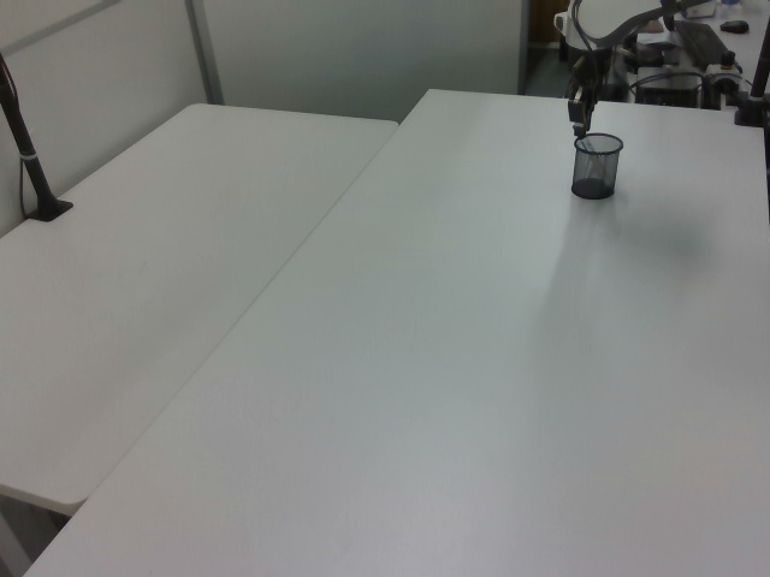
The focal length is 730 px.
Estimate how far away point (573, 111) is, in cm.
132.3
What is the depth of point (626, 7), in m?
1.068
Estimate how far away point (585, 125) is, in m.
1.373
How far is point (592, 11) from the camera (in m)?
1.098
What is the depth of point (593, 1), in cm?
109.3
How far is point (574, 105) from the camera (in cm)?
130.5
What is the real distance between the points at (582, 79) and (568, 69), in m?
0.035
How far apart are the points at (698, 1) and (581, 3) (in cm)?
17.5
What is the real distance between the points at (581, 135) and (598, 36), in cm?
28.5
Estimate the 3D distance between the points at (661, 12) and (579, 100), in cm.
27.2
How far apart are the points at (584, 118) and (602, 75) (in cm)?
8.2
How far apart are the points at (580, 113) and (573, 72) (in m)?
0.073
